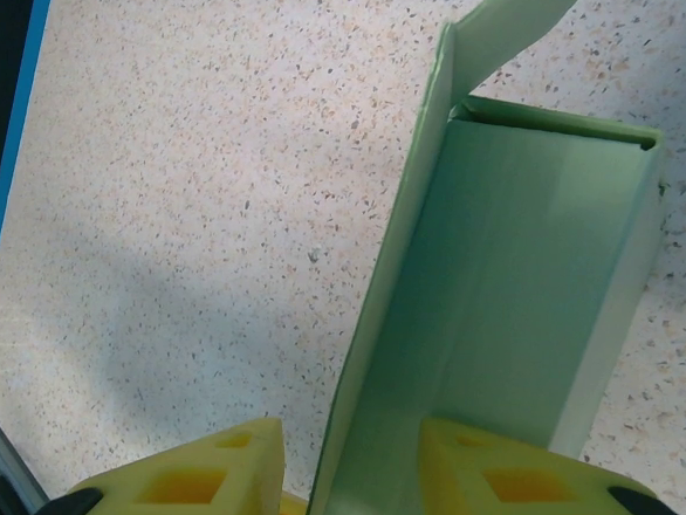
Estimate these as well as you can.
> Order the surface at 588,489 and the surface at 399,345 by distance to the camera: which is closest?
the surface at 588,489
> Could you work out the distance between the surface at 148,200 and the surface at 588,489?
34.9 centimetres
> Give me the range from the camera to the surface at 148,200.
35.0 centimetres
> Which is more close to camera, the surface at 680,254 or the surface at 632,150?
the surface at 632,150
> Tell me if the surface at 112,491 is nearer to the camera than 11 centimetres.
yes
